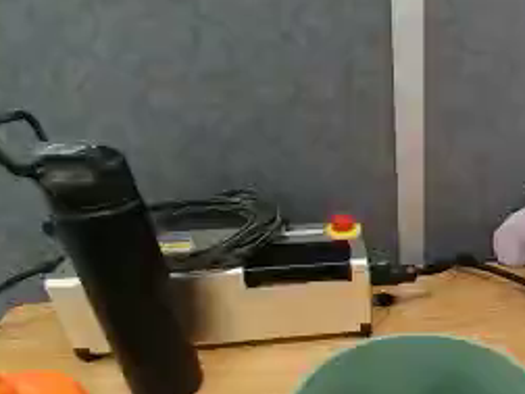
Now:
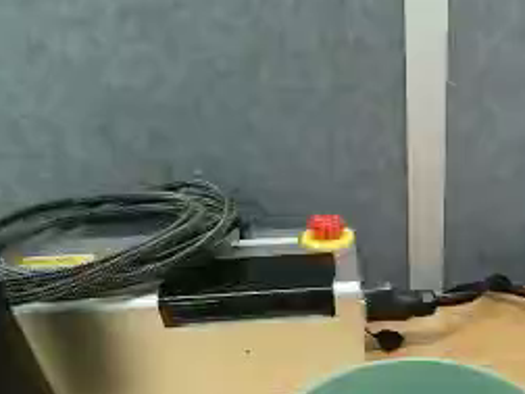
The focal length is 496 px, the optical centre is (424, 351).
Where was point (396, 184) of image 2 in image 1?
[389, 188]
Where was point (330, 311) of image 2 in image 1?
[348, 278]
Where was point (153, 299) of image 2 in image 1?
[240, 270]
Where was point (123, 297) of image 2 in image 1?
[222, 268]
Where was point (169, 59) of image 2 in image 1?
[231, 106]
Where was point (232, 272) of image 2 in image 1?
[283, 251]
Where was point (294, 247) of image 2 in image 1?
[322, 236]
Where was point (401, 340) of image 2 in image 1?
[393, 299]
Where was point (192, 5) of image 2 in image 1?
[248, 69]
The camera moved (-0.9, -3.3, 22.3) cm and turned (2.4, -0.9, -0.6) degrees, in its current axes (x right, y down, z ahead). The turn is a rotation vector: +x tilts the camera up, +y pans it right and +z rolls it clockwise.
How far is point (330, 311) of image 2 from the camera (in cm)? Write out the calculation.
Match in image 1: (348, 278)
Lens distortion: small
Without the rotation = (348, 278) rotated by (-2.4, 0.9, 0.6) degrees = (357, 299)
Disparity in x = 357 − 330 = 27 px
Pixels from centre = 357 − 424 = -67 px
Depth = (focal length × move right − pixels from centre × move ahead) / disparity = (496 × (-0.9) − (-67) × 22.3) / 27 = (-446.4 − (-1494.1)) / 27 = 1047.7 / 27 = 38.8 cm
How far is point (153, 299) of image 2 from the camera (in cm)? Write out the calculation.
Match in image 1: (240, 270)
Lens distortion: small
Without the rotation = (240, 270) rotated by (-2.4, 0.9, 0.6) degrees = (251, 290)
Disparity in x = 251 − 153 = 98 px
Pixels from centre = 251 − 424 = -173 px
Depth = (focal length × move right − pixels from centre × move ahead) / disparity = (496 × (-0.9) − (-173) × 22.3) / 98 = (-446.4 − (-3857.9)) / 98 = 3411.5 / 98 = 34.8 cm
